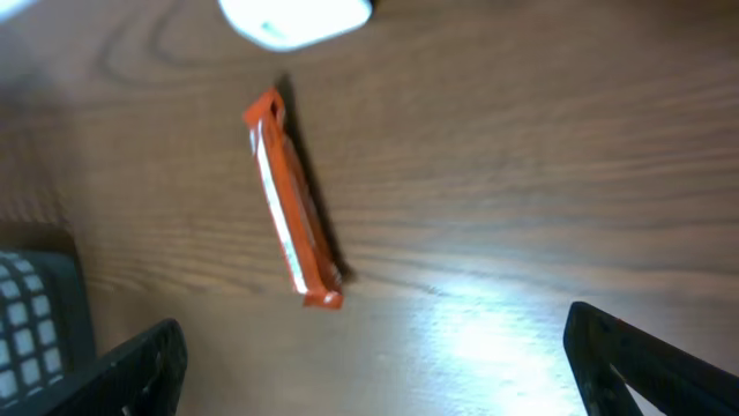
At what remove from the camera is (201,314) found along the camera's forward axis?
0.398 m

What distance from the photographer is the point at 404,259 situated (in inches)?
11.36

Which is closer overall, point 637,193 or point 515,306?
point 637,193

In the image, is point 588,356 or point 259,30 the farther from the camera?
point 259,30

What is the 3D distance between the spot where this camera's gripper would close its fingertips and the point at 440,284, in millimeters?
195

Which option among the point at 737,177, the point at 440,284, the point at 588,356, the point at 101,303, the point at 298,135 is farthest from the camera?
the point at 101,303

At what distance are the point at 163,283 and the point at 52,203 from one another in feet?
0.692

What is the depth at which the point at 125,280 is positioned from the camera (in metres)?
0.443

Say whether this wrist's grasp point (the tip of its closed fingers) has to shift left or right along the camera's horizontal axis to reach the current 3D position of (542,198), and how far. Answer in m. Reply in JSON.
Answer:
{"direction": "right", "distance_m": 0.114}

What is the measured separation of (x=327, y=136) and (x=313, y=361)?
0.204 meters

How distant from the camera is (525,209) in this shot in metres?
0.246

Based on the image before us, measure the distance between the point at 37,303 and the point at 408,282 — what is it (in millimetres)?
432

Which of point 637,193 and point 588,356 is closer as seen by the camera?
point 588,356

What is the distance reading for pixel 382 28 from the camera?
264mm

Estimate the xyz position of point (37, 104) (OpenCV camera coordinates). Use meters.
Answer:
(-0.403, -0.125, 0.455)

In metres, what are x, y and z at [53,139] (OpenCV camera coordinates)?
(-0.382, -0.082, 0.454)

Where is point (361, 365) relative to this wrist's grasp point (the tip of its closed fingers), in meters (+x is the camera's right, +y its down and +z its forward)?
(-0.004, 0.103, 0.228)

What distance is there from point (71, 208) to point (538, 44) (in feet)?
1.771

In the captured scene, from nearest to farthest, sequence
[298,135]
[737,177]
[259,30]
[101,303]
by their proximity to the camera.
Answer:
[737,177], [259,30], [298,135], [101,303]

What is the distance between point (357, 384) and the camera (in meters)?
0.328

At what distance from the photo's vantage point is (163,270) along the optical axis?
0.411 metres

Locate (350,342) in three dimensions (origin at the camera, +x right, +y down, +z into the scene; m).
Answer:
(-0.014, 0.118, 0.323)

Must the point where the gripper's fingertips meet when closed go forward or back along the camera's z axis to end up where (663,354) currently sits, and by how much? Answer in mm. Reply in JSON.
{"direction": "back", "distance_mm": 29}

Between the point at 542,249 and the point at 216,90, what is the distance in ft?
0.977

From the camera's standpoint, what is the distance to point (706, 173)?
0.204m

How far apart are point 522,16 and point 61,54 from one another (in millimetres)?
483

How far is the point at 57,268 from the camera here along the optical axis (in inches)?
18.01
